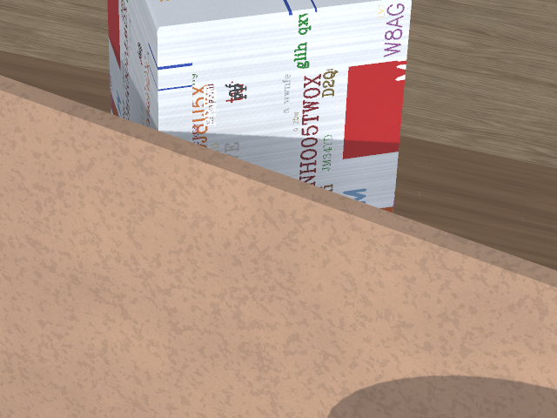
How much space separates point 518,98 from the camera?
2.12m

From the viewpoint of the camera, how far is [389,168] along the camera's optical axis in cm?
55.0

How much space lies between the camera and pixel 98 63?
7.061 ft

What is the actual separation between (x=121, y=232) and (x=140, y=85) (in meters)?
0.04

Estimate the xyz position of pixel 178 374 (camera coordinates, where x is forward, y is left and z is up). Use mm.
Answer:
(565, 30, -50)

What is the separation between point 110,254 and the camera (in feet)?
1.80

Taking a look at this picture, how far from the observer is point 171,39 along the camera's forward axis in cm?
50.2

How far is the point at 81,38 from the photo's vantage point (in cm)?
219.0

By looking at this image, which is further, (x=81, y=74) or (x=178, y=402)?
(x=81, y=74)

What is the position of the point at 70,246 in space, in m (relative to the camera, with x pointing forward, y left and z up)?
(0.555, 0.061, -0.011)

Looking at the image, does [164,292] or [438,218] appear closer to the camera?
[164,292]

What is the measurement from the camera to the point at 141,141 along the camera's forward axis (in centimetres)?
51.6

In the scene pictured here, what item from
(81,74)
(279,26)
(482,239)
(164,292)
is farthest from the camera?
(81,74)

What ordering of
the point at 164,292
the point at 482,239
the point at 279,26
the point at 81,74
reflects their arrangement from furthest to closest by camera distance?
1. the point at 81,74
2. the point at 482,239
3. the point at 164,292
4. the point at 279,26

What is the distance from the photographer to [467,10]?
226.0cm

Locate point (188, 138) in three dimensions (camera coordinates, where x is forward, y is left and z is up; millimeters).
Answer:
(524, 25, 20)

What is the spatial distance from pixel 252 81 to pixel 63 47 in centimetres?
168.1

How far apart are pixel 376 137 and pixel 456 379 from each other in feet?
0.25

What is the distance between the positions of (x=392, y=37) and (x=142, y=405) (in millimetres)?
144

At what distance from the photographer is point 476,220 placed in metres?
0.76

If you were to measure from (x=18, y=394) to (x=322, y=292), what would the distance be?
0.14 metres

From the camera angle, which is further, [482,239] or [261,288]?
[482,239]

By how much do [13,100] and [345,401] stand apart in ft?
0.42
